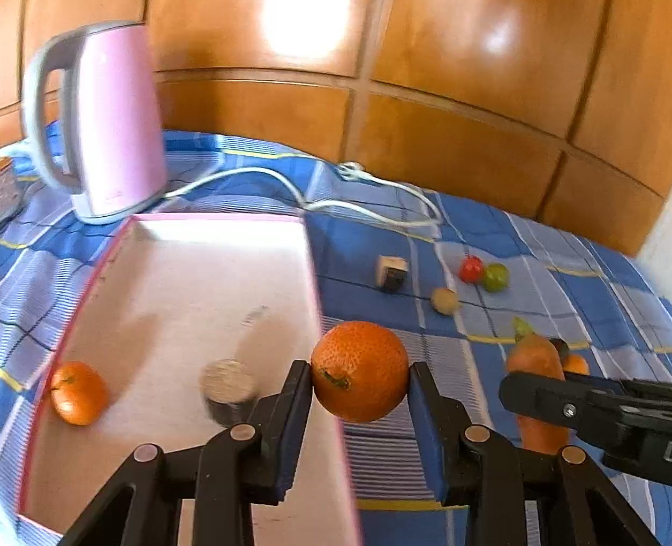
Estimate, in the real 3D scene, the distance from the pink-rimmed tray near (190, 285) to the blue checked cloth near (404, 542). Answer: I get 256 mm.
Is the pink-rimmed tray near (190, 285) in excess of 500 mm from the lens? (yes/no) Answer: No
When you look at this photo, can you tell me which of the two, the blue checked cloth near (404, 542) or the spot at (437, 327), is positioned farther away from the camera that took it? Answer: The spot at (437, 327) is further away.
I need the actual distance from the spot at (377, 491) to the round orange near (360, 371), not the on-screen one. Answer: That's roughly 110 mm.
Pick the farther one: the round orange near (360, 371) or the spot at (143, 434). Answer: That's the spot at (143, 434).
Verify: the spot at (297, 29) has smaller depth from the camera than the spot at (332, 507). (yes/no) Answer: No
Give the depth of the spot at (285, 266) relative to the camera. Answer: It's roughly 310 mm from the lens.
